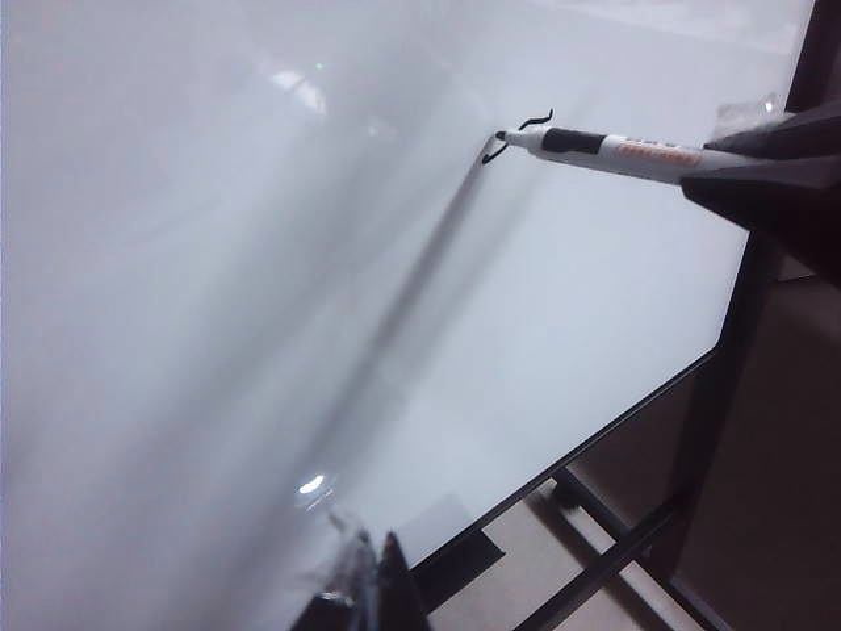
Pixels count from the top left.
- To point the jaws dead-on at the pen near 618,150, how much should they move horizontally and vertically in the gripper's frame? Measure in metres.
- Right 0.083 m; up 0.021 m
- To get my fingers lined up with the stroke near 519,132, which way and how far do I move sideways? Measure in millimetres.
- Right 48 mm
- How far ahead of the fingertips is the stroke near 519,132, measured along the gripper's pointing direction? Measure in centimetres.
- 22.2 cm
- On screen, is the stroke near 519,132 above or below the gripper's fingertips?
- Above
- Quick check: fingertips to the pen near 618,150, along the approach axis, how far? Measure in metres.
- 0.181 m
